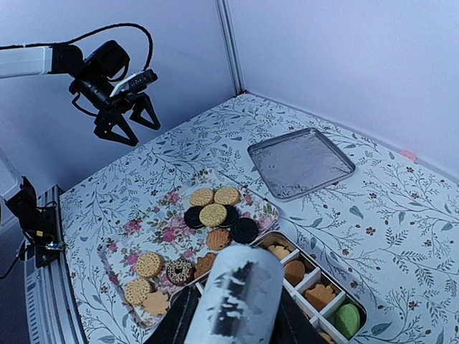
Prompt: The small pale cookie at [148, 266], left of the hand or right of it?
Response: left

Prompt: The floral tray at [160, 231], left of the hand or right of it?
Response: left

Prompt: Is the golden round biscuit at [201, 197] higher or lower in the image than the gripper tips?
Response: higher

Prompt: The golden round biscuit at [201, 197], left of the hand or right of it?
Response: left

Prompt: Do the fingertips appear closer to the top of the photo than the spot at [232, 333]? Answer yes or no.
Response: yes

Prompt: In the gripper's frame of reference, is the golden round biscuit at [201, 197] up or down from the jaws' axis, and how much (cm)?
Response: 15.7 cm down

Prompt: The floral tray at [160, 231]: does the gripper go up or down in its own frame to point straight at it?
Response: down

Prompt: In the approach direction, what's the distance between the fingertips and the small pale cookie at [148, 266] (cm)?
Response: 20.0 cm

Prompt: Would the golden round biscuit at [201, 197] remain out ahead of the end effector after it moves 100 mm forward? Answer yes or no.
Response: yes

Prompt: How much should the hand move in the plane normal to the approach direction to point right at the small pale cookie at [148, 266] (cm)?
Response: 13.3 cm left, 20.9 cm down

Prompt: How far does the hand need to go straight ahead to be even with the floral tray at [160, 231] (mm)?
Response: 282 mm

